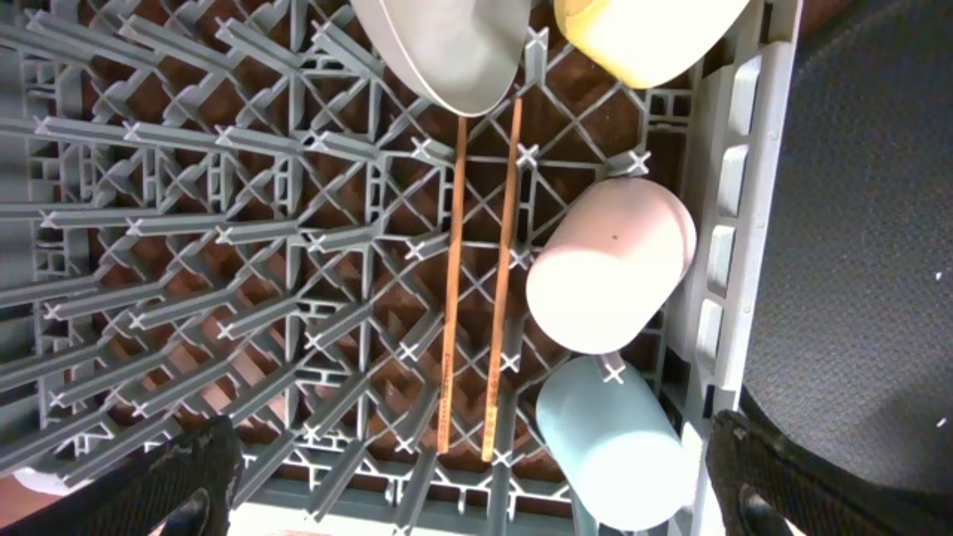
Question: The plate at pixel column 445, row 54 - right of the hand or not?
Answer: No

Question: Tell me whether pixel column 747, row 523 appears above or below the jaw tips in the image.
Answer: Below

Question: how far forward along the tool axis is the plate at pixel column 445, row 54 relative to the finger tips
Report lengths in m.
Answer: 0.181 metres

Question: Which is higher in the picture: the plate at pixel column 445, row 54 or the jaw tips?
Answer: The plate at pixel column 445, row 54

